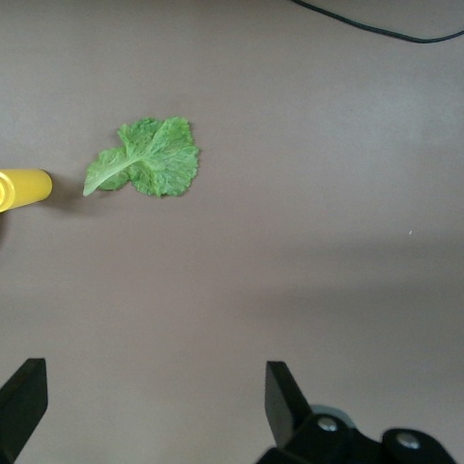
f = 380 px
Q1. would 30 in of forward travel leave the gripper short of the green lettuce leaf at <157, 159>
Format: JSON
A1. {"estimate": false}

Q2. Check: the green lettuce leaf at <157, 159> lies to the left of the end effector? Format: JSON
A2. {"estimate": true}

